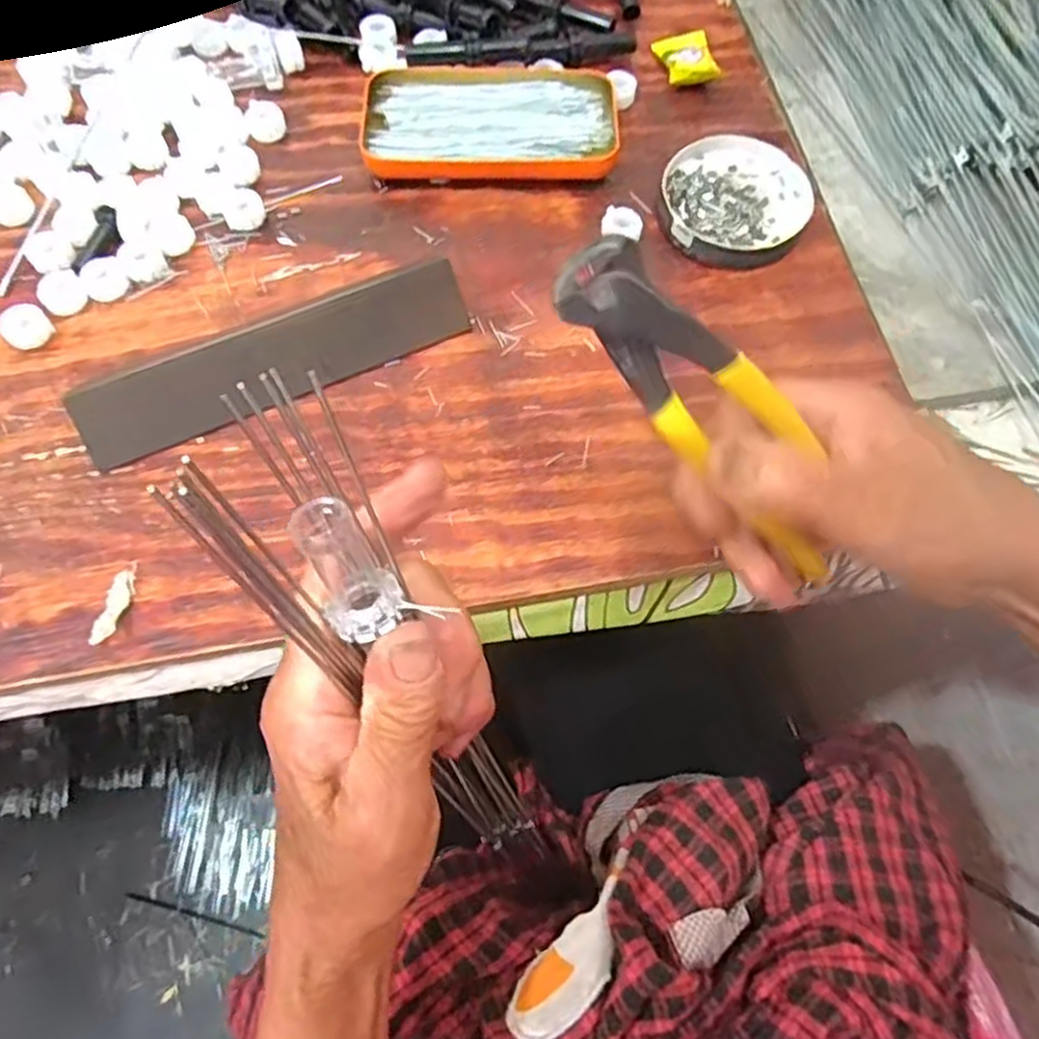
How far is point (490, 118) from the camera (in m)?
0.43
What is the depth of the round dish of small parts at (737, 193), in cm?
42.6
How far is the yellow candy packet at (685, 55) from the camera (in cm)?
47.0
